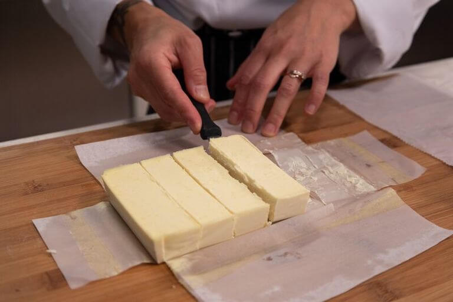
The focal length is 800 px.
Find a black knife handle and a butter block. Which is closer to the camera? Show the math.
Black knife handle: pixel (206, 122), depth ≈ 75.4 cm
Butter block: pixel (261, 176), depth ≈ 68.0 cm
Compare the depths: 68.0 < 75.4
Answer: butter block
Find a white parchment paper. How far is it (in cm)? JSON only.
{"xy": [275, 241], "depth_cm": 65.4}
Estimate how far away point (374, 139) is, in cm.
80.3
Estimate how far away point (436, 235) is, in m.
0.666
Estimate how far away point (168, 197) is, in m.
0.658
